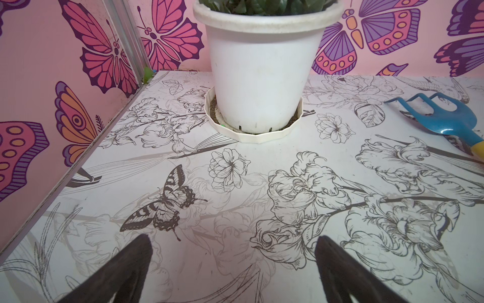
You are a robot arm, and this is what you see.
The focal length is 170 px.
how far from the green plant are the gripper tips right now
19.5 centimetres.
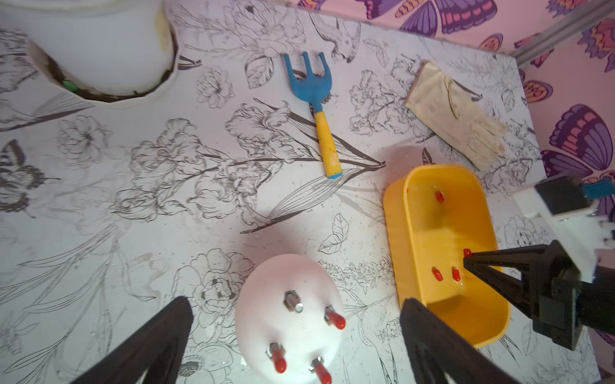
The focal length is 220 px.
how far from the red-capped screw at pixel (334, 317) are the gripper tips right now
11.1 centimetres.
